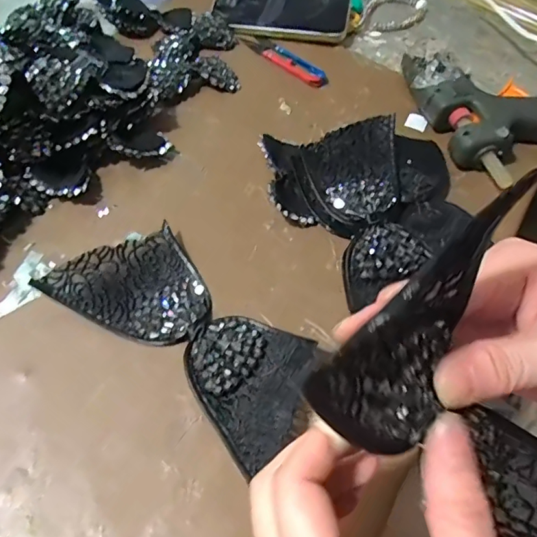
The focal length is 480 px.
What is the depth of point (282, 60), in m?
0.52
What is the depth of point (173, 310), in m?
0.32
